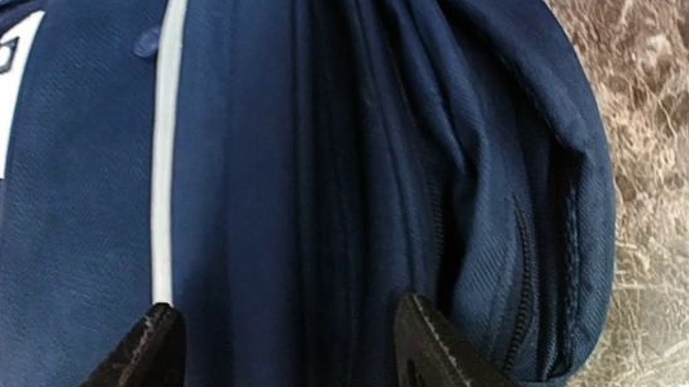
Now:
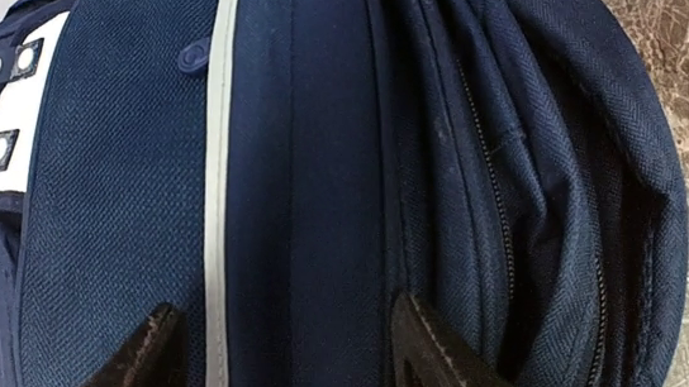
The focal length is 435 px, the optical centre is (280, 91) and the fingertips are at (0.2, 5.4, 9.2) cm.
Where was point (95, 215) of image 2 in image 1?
[63, 193]
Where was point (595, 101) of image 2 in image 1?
[515, 72]
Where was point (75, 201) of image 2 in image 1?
[45, 182]
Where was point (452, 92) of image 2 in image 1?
[378, 64]
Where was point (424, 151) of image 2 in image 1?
[355, 115]
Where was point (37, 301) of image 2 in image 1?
[12, 278]
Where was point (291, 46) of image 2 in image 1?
[234, 27]
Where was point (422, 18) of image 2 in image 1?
out of view
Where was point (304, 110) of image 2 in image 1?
[241, 83]
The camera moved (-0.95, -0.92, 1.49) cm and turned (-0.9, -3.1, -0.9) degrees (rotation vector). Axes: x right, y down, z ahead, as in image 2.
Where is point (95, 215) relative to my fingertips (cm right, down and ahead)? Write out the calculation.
Same point in image 1: (63, 193)
Lens distortion: large, but it has little effect on this depth
Corrected for the turn = (63, 193) rotated by (0.9, 3.1, 0.9) degrees = (91, 180)
Parallax in y = 180 - 215 = -35 px
Pixels from centre = 180 - 91 = 89 px
Depth = (focal length * move down - pixels from centre * move ahead) / parallax = (435 * (-0.92) - 89 * 1.49) / (-35) = (-400.2 - 132.61) / (-35) = -532.81 / (-35) = 15.2 cm
Right of the camera: about -7.1 cm
Down from the camera: about 4.8 cm
Offset = (right, down, depth) - fingertips = (-7.1, 4.8, 15.2) - (0.2, 5.4, 9.2) = (-7.3, -0.6, 6.0) cm
Is that point where the fingertips would close? no
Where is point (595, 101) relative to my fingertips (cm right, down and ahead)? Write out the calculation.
Same point in image 1: (515, 72)
Lens distortion: too large to triangulate
Estimated depth: about 9.2 cm
Right of the camera: about 8.2 cm
Down from the camera: about 0.3 cm
Offset = (right, down, depth) - fingertips = (8.2, 0.3, 9.2) - (0.2, 5.4, 9.2) = (8.0, -5.1, 0.0) cm
Is that point where the fingertips would close? no
